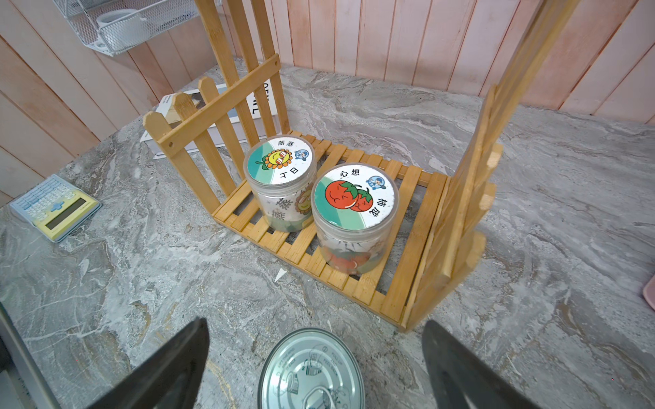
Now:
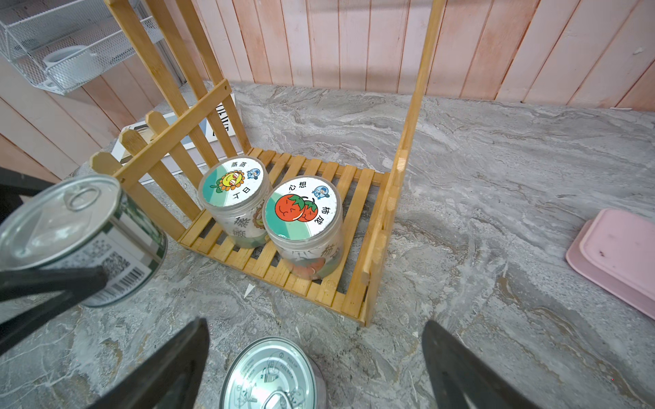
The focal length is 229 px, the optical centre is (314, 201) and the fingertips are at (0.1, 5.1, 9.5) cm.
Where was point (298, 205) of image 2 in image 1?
[350, 193]
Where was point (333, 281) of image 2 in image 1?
[373, 279]
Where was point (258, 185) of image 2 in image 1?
[306, 167]
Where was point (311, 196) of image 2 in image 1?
[365, 185]
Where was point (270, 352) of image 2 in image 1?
[313, 344]
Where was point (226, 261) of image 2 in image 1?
[259, 241]
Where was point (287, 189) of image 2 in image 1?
[339, 175]
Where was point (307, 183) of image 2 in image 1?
[360, 171]
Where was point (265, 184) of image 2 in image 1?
[313, 167]
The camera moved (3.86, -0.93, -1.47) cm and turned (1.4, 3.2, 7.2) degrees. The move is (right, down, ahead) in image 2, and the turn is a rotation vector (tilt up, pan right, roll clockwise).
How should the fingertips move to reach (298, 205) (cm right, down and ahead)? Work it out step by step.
In image 1: (350, 193)
Lens distortion: small
Without the rotation = (350, 193) rotated by (-1.4, -3.2, -7.2) degrees = (336, 195)
Shift in x = 336 - 298 = 38 px
Pixels from centre = 336 - 314 = 22 px
Depth = (focal length × move right - pixels from centre × move ahead) / shift = (229 × 3.86 - 22 × (-1.47)) / 38 = (883.94 - (-32.34)) / 38 = 916.28 / 38 = 24.1 cm
Right of the camera = (x - centre x) × depth / focal length = (298 - 314) × 24.1 / 229 = -1.7 cm
Down from the camera = (y - centre y) × depth / focal length = (205 - 201) × 24.1 / 229 = 0.4 cm
From the fingertips = (right, down, depth) - fingertips = (-1.7, 0.4, 24.1) - (0.1, 5.1, 9.5) = (-1.8, -4.7, 14.6) cm
Would closing now pinch that exact spot? no
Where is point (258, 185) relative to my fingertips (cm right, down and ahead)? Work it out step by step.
In image 1: (306, 167)
Lens distortion: small
Without the rotation = (306, 167) rotated by (-1.4, -3.2, -7.2) degrees = (289, 175)
Shift in x = 289 - 258 = 31 px
Pixels from centre = 289 - 314 = -25 px
Depth = (focal length × move right - pixels from centre × move ahead) / shift = (229 × 3.86 - (-25) × (-1.47)) / 31 = (883.94 - 36.75) / 31 = 847.19 / 31 = 27.3 cm
Right of the camera ≈ -6.7 cm
Down from the camera ≈ -1.7 cm
From the fingertips = (right, down, depth) - fingertips = (-6.7, -1.7, 27.3) - (0.1, 5.1, 9.5) = (-6.8, -6.8, 17.8) cm
Would closing now pinch that exact spot? no
